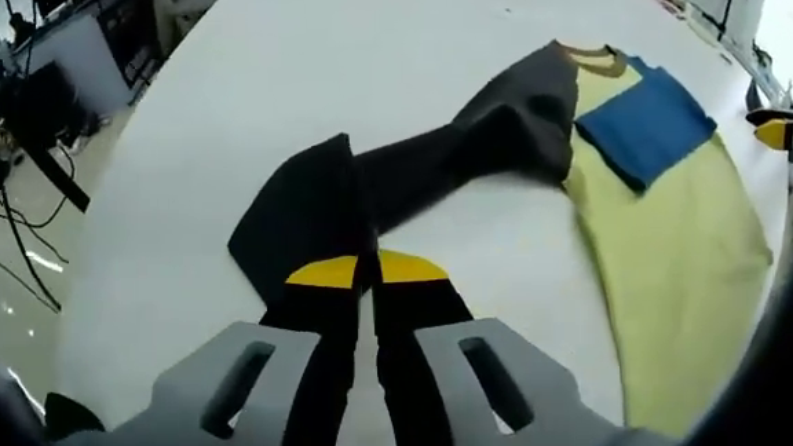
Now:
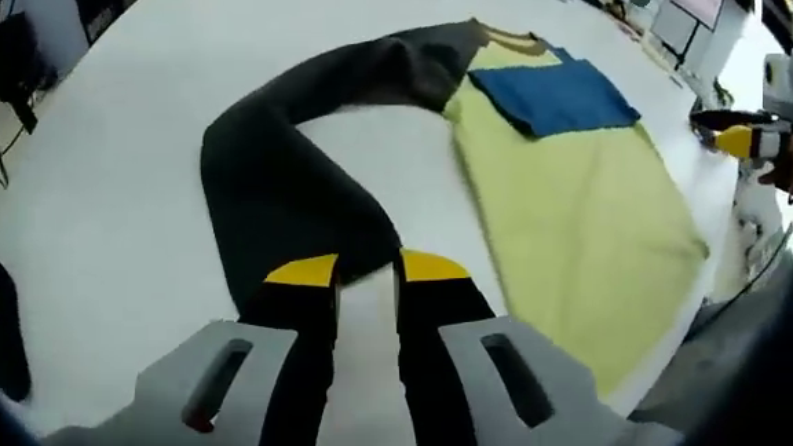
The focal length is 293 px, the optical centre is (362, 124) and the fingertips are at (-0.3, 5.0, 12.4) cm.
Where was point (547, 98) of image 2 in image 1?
[643, 133]
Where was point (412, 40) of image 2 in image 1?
[517, 98]
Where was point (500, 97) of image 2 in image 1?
[608, 147]
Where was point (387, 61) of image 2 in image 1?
[501, 135]
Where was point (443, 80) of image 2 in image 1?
[561, 144]
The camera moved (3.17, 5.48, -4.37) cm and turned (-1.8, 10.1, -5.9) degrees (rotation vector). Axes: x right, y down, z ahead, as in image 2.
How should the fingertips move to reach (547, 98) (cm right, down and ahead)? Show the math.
Match in image 1: (643, 133)
Lens distortion: too large to triangulate
Estimated depth ≈ 26.3 cm
Right of the camera ≈ 19.5 cm
Down from the camera ≈ -2.7 cm
From the fingertips = (right, down, depth) − fingertips = (19.5, -2.7, 26.3) − (-0.3, 5.0, 12.4) = (19.8, -7.7, 13.9) cm
Between the fingers? no
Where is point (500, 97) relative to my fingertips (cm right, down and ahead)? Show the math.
Match in image 1: (608, 147)
Lens distortion: too large to triangulate
Estimated depth ≈ 24.0 cm
Right of the camera ≈ 12.3 cm
Down from the camera ≈ -2.4 cm
From the fingertips = (right, down, depth) − fingertips = (12.3, -2.4, 24.0) − (-0.3, 5.0, 12.4) = (12.6, -7.4, 11.6) cm
Between the fingers? no
